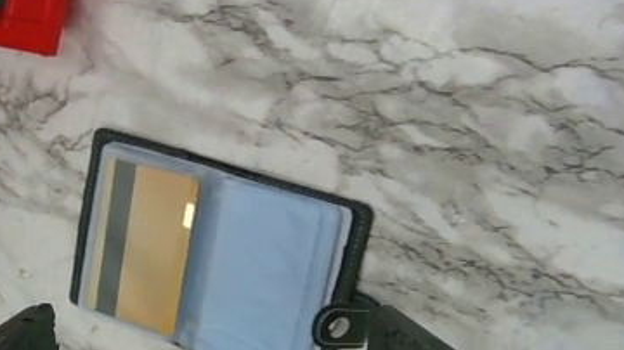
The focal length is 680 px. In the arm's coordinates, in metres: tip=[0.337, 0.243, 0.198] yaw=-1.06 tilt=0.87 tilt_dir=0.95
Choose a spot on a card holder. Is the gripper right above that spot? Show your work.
Card holder: pixel (227, 260)
Going straight down, the gripper lands at: (403, 234)
Offset right in the image ≈ -0.087 m
Offset up in the image ≈ -0.016 m
Image right, in the arm's axes = (cos(yaw), sin(yaw)) = (cos(-1.06), sin(-1.06)) = (0.489, -0.872)
Image up, in the arm's axes = (-sin(yaw), cos(yaw)) = (0.872, 0.489)
Move = offset right × image right + offset up × image up = -0.087 × (0.489, -0.872) + (-0.016) × (0.872, 0.489) = (-0.056, 0.068) m
New position = tip + move = (0.337, 0.243) + (-0.056, 0.068) = (0.281, 0.311) m
Distance to move = √((-0.056)² + 0.068²) = 0.088 m
Lined up (within 0.02 m)? 0.088 ≥ 0.02, so no
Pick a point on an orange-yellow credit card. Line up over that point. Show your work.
Orange-yellow credit card: pixel (148, 203)
Going straight down, the gripper lands at: (403, 234)
Offset right in the image ≈ -0.129 m
Offset up in the image ≈ 0.013 m
Image right, in the arm's axes = (cos(yaw), sin(yaw)) = (cos(-1.06), sin(-1.06)) = (0.489, -0.872)
Image up, in the arm's axes = (-sin(yaw), cos(yaw)) = (0.872, 0.489)
Move = offset right × image right + offset up × image up = -0.129 × (0.489, -0.872) + 0.013 × (0.872, 0.489) = (-0.052, 0.119) m
New position = tip + move = (0.337, 0.243) + (-0.052, 0.119) = (0.285, 0.362) m
Distance to move = √((-0.052)² + 0.119²) = 0.130 m
Already lined up (within 0.02 m)? 0.130 ≥ 0.02, so no
